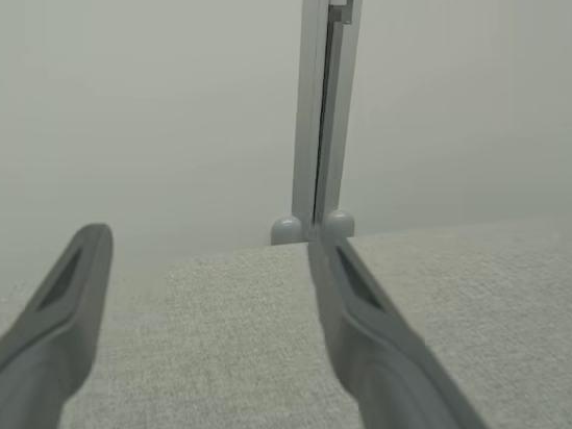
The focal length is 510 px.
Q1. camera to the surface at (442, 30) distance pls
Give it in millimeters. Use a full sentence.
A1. In camera coordinates, the surface at (442, 30) has a depth of 606 mm.

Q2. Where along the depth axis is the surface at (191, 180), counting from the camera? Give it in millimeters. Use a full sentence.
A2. In camera coordinates, the surface at (191, 180) has a depth of 593 mm.

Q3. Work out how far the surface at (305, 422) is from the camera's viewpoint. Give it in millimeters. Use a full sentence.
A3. In this image, the depth of the surface at (305, 422) is roughly 196 mm.

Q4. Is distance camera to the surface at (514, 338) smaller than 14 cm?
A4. no

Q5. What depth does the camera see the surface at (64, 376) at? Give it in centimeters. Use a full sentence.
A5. The distance between the lens and the surface at (64, 376) is 7.6 cm.

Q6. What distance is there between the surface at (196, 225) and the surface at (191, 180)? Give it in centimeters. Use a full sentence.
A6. The direct distance between the surface at (196, 225) and the surface at (191, 180) works out to 6.0 cm.

